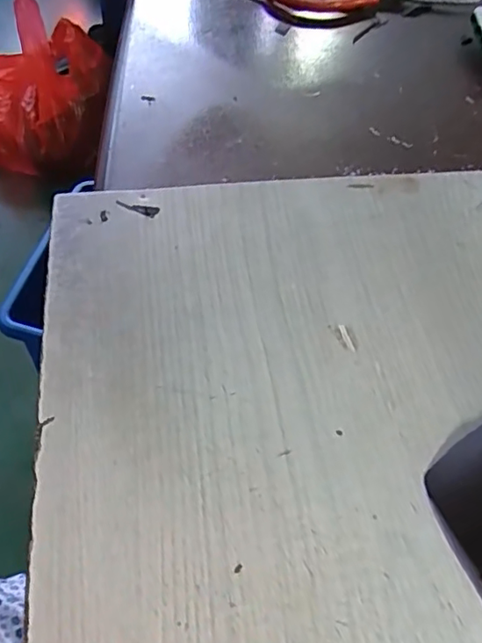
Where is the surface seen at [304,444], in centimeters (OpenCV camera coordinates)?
(2.9, 5.6, 26.5)

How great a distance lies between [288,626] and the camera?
8.65 inches

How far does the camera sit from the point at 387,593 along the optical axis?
0.757 feet

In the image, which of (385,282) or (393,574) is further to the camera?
(385,282)

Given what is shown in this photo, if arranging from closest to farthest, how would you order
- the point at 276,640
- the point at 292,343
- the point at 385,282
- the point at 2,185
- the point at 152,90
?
1. the point at 276,640
2. the point at 292,343
3. the point at 385,282
4. the point at 152,90
5. the point at 2,185

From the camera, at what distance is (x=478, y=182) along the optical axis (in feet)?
1.28

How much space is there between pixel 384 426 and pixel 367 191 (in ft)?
0.54

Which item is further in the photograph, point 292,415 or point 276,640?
point 292,415

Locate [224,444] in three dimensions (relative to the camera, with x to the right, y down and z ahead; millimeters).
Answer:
(-8, 55, 261)

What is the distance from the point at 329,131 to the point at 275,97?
49 mm

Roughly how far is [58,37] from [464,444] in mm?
1381

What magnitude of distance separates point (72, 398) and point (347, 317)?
14.7 cm

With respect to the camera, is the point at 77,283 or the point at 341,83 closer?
the point at 77,283

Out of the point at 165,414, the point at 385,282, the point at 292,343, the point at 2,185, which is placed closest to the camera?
the point at 165,414

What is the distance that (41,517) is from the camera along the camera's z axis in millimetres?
231

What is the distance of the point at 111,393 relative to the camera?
0.886 feet

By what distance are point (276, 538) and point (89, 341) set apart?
0.425 ft

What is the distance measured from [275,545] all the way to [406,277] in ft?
0.57

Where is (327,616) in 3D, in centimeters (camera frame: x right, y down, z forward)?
(3.3, 11.3, 22.3)

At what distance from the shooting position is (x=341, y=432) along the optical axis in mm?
271

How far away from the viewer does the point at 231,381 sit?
0.28 m

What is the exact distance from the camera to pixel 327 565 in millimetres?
235

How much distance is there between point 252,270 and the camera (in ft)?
1.06
